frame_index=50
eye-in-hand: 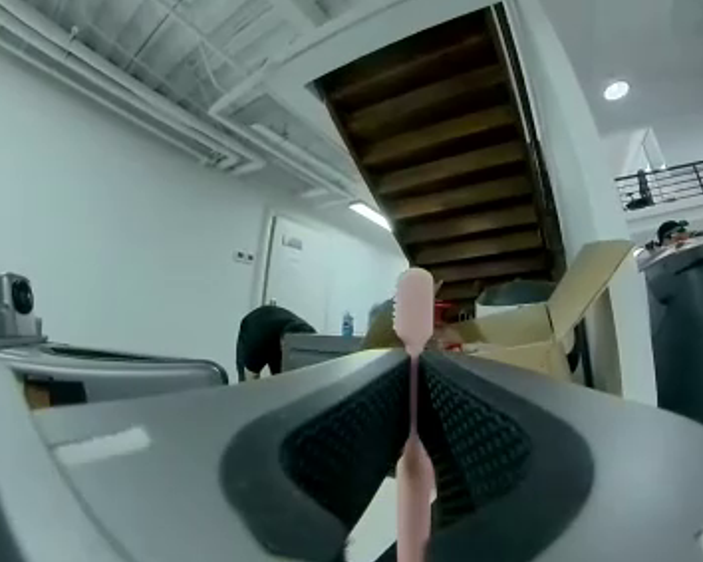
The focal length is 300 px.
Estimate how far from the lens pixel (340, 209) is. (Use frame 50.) Roughly 3.77 m.
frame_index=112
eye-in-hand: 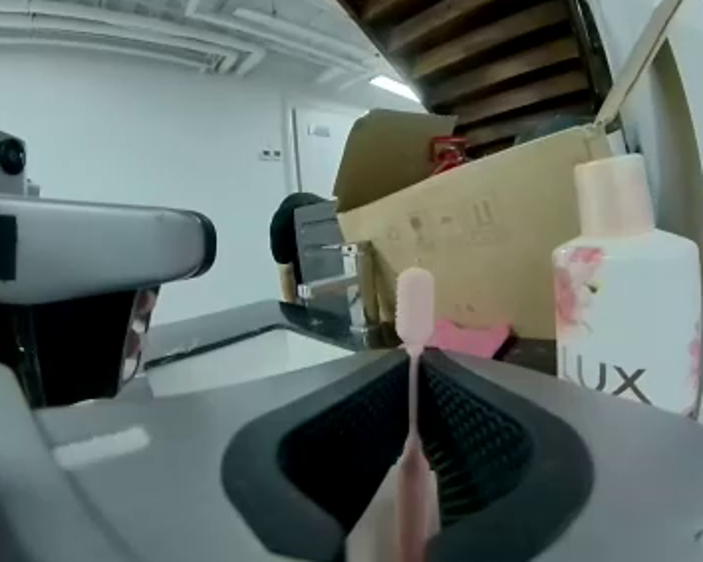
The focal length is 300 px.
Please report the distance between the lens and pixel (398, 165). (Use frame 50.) Roughly 2.09 m.
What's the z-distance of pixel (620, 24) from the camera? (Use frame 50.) Roughly 1.93 m.
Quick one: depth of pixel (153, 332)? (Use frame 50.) Roughly 2.29 m.
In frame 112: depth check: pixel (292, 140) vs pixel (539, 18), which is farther Pixel (292, 140).
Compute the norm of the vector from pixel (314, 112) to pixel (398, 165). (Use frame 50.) Roughly 0.72 m.
